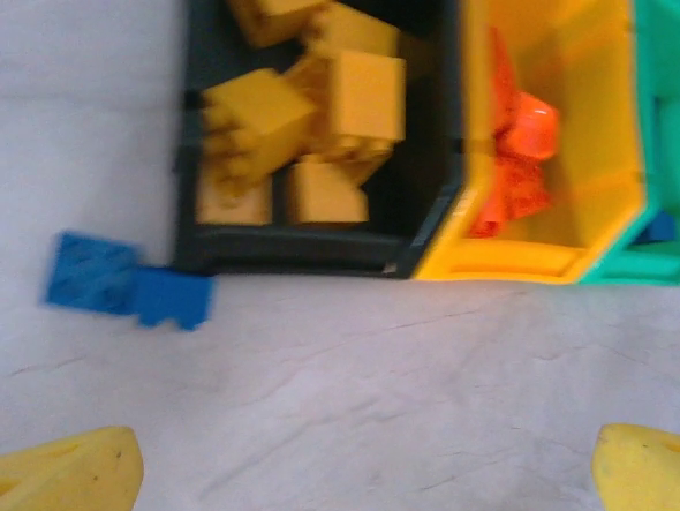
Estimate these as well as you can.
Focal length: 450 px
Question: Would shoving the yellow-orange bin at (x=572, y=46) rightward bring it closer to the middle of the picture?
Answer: no

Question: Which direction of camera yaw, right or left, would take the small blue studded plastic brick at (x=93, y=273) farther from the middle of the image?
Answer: right

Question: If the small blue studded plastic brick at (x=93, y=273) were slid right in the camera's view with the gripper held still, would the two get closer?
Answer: yes

